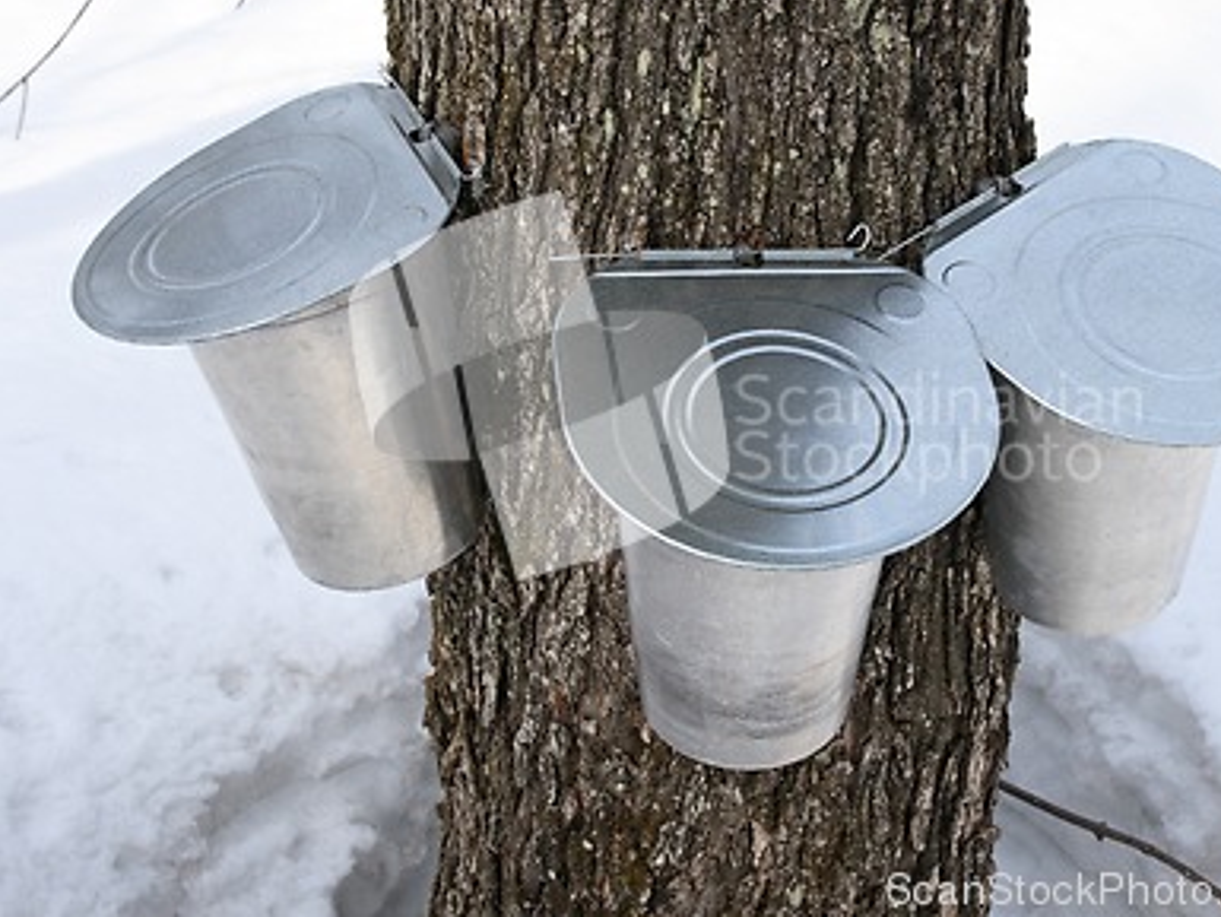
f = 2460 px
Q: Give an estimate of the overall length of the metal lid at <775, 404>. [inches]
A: 11 in
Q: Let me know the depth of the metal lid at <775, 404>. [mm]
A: 1597 mm
